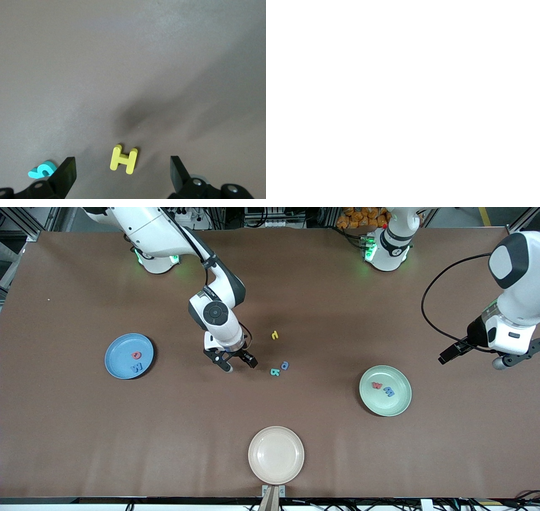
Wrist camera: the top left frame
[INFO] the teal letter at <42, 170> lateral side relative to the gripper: left
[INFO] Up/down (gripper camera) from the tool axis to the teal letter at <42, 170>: down
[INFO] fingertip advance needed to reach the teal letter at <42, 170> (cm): 4.0
